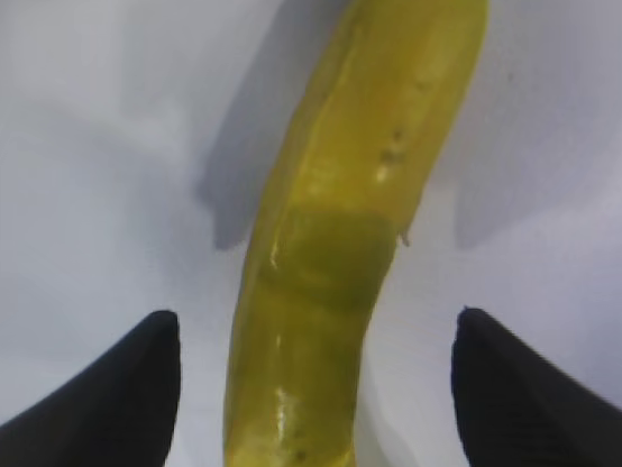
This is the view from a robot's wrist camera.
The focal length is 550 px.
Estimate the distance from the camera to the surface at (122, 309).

0.167 m

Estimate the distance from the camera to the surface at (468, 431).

0.111 m

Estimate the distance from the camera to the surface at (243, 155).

0.155 m

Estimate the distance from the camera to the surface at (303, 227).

0.121 m

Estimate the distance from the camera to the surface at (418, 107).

0.118 m

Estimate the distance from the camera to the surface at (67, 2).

0.146 m

